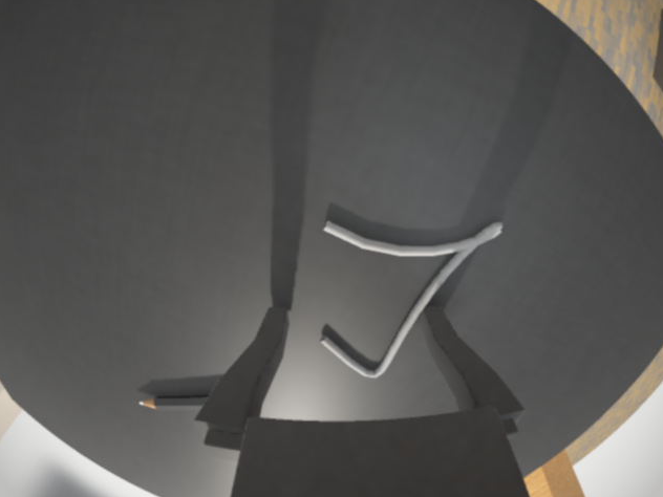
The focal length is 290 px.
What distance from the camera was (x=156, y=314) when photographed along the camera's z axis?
0.465 ft

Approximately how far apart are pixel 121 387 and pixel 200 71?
238 mm

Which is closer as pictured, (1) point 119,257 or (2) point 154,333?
(1) point 119,257

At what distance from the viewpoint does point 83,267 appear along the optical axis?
13.3 cm

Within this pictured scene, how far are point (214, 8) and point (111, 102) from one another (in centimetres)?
6.2

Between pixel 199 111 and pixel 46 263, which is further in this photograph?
pixel 46 263

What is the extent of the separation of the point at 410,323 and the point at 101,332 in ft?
0.654

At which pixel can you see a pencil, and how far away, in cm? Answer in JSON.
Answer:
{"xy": [176, 403], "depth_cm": 16.5}

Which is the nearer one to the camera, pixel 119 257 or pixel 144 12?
pixel 144 12

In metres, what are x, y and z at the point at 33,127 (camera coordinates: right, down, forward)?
(-0.174, -0.070, 0.097)

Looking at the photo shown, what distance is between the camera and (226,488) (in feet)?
0.848

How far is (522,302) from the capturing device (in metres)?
0.128

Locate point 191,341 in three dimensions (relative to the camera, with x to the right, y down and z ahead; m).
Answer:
(-0.079, 0.052, 0.148)

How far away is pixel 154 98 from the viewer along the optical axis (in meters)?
0.096

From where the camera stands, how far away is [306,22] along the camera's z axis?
8.4cm

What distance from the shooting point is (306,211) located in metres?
0.114

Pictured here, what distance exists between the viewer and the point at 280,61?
0.091 meters
